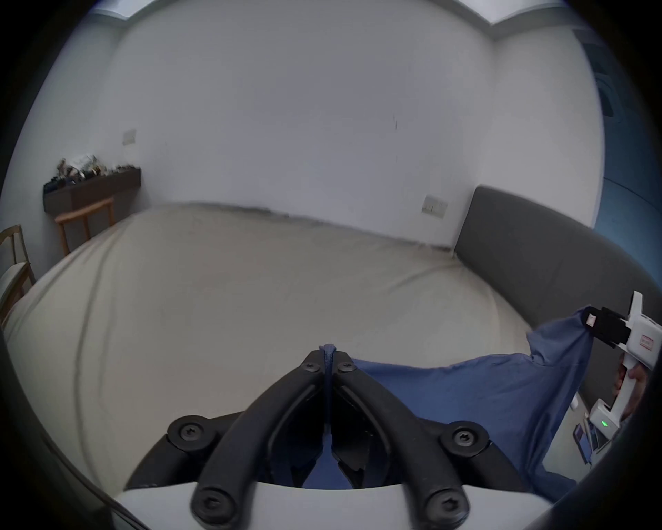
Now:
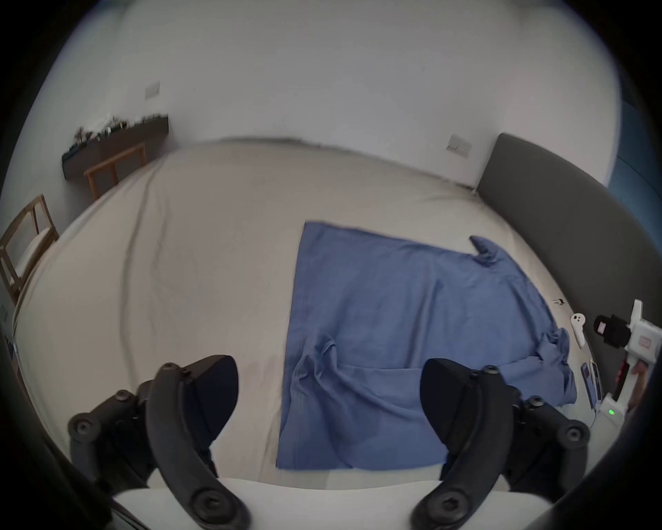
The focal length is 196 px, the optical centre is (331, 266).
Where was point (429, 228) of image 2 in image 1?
[399, 333]
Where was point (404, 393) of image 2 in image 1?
out of view
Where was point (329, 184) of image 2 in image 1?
[284, 280]
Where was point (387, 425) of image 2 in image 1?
out of view
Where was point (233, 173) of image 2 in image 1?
[183, 260]
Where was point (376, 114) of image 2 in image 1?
[347, 180]
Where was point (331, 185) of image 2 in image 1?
[287, 281]
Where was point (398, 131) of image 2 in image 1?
[370, 198]
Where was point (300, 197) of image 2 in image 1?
[245, 306]
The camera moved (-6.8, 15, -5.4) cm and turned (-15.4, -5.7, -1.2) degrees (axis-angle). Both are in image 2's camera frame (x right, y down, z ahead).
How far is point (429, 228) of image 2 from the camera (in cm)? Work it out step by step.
In image 1: (399, 333)
Lens distortion: too large to triangulate
Estimated depth ≈ 49.7 cm
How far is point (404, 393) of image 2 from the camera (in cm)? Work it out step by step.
In image 1: out of view, so can't triangulate
Estimated depth ≈ 19.2 cm
